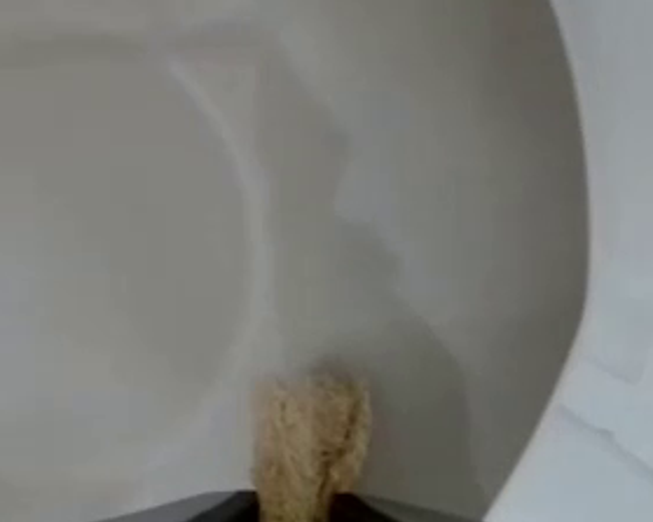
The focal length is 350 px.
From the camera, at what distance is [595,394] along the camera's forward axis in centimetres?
19.1

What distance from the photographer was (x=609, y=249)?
0.16 meters

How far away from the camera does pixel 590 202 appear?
0.17m

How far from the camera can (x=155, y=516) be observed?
0.07 meters

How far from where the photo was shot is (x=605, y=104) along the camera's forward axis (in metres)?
0.14

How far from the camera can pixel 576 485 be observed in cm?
18.8

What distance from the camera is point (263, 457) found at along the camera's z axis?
0.09 metres
